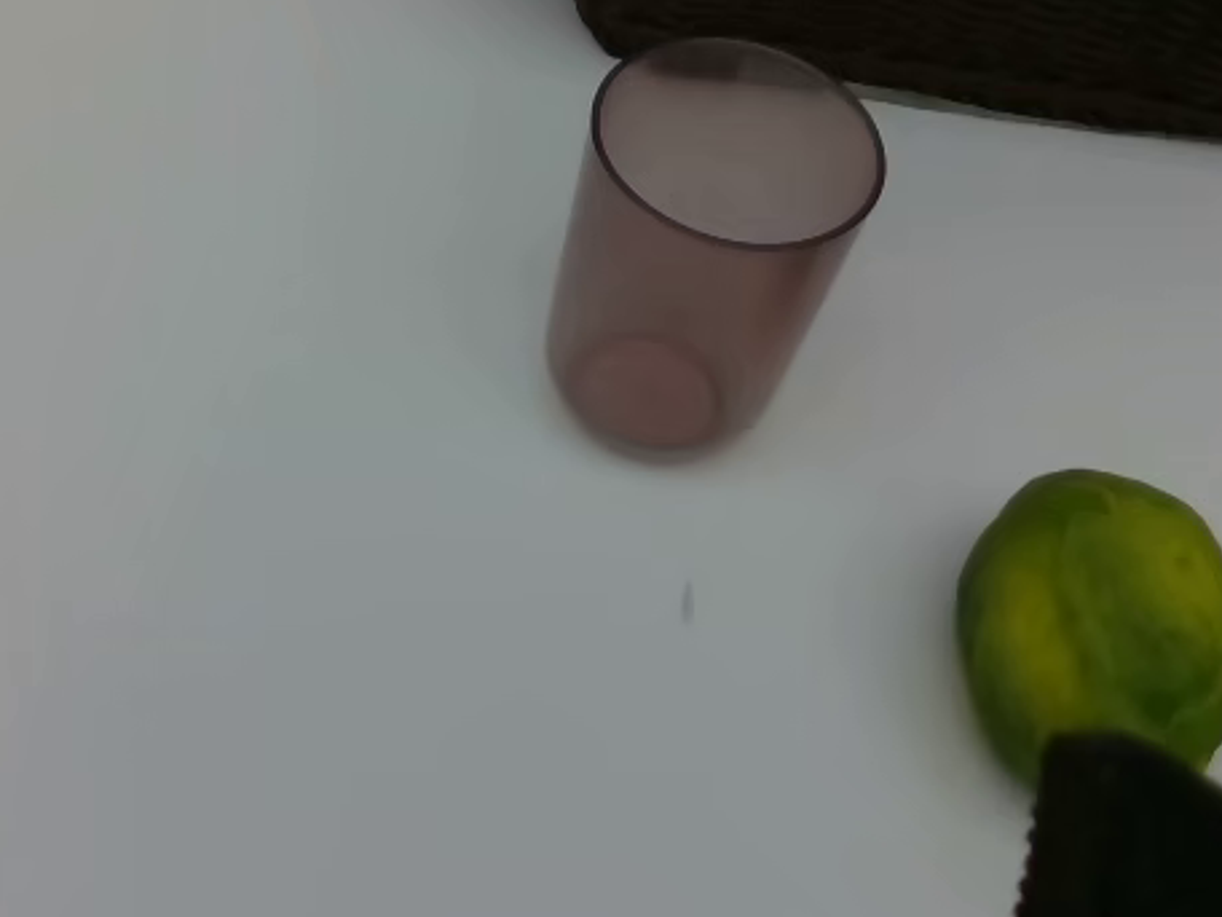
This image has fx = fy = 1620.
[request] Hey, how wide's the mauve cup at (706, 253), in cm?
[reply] 6.6 cm
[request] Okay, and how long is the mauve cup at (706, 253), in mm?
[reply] 108 mm
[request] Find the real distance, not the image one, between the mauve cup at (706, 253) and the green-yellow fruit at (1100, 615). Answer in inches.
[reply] 4.6 in
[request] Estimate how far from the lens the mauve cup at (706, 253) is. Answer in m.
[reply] 0.355 m
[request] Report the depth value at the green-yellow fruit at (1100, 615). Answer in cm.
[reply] 36.0 cm
